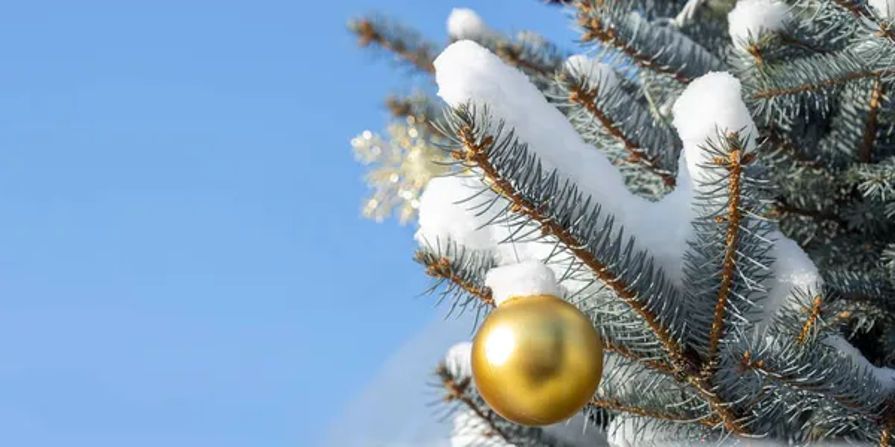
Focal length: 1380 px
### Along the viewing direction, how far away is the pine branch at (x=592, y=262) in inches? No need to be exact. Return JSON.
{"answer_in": 26}

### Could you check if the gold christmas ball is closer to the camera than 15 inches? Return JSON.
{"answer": false}

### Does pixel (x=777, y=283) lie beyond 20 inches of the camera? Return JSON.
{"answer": true}

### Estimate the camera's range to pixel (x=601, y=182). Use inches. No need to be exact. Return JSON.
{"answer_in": 28}

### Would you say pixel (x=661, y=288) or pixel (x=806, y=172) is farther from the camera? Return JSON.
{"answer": "pixel (x=806, y=172)"}

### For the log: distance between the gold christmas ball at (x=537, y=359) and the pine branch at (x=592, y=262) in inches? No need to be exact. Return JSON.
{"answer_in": 2}

